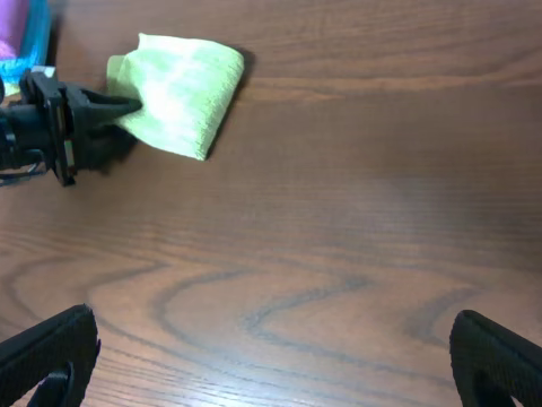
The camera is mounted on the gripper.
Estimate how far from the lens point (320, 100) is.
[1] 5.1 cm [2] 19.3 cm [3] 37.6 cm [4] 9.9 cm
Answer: 3
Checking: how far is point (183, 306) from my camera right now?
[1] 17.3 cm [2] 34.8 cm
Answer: 2
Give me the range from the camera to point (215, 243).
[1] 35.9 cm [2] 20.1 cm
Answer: 1
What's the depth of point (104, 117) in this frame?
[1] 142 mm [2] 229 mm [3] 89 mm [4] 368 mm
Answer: 4
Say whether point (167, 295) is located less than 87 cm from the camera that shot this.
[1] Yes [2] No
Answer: 1
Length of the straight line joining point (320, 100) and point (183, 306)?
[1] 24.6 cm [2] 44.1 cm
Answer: 1
